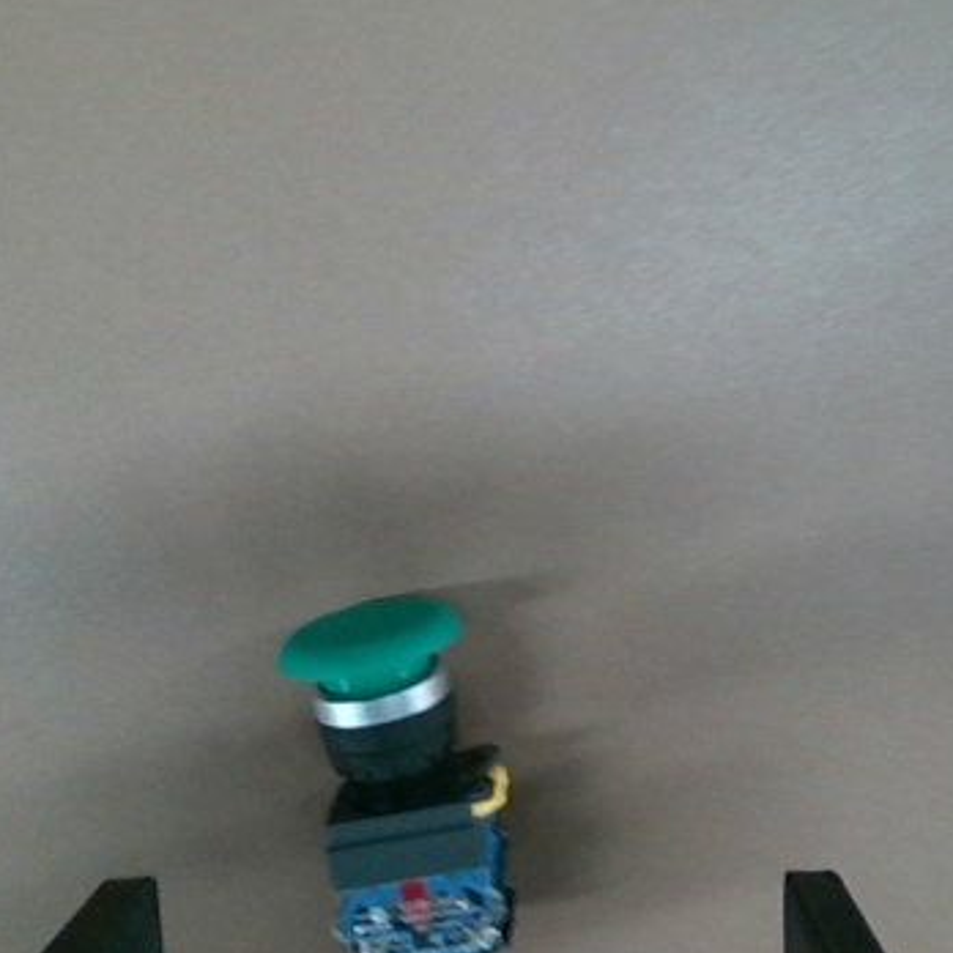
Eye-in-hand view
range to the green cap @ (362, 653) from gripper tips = 72 millimetres
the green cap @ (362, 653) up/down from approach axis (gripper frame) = 22 millimetres up
